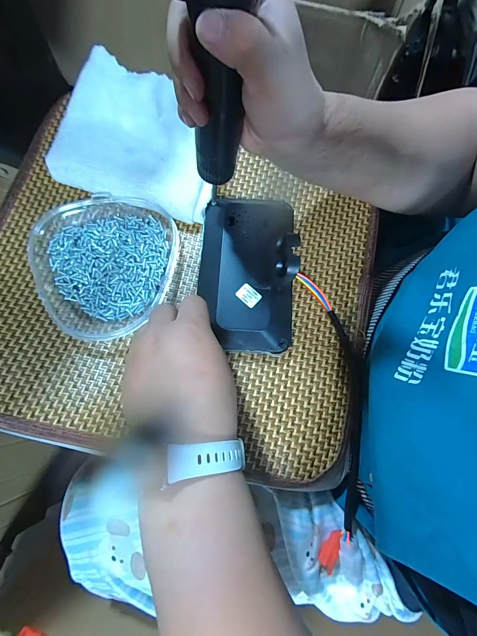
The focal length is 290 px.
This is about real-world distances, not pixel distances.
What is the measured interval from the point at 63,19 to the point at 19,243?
44.0 cm

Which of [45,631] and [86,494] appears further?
[45,631]

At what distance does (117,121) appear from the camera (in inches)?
11.99

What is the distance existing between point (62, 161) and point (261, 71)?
0.779 feet

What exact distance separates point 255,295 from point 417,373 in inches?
5.47

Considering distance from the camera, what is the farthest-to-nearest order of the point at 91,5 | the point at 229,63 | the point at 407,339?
the point at 91,5 > the point at 407,339 > the point at 229,63

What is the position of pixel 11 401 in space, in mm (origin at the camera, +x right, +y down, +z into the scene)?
(-192, 71, 247)

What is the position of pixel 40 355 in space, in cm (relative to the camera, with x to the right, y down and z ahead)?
(-17.9, 3.4, 26.5)

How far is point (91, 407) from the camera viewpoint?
254mm

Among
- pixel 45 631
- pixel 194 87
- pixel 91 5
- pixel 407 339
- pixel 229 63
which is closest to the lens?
pixel 229 63

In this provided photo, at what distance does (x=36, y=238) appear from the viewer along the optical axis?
30.0 cm

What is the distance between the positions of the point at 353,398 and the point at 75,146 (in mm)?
365

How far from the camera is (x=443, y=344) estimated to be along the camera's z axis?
20.0cm

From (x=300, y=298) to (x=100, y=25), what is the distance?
569 mm

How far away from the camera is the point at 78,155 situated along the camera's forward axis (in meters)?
0.29

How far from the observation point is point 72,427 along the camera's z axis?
24.6 cm

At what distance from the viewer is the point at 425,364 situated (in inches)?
7.98

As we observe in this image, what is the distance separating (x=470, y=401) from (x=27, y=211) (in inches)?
16.16

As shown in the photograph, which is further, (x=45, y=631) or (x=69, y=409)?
(x=45, y=631)

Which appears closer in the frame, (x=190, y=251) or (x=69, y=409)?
(x=69, y=409)

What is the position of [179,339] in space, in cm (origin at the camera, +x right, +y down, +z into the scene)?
(-3.9, 1.4, 19.2)

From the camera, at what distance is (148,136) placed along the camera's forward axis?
0.31 m

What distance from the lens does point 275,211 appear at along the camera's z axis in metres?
0.30
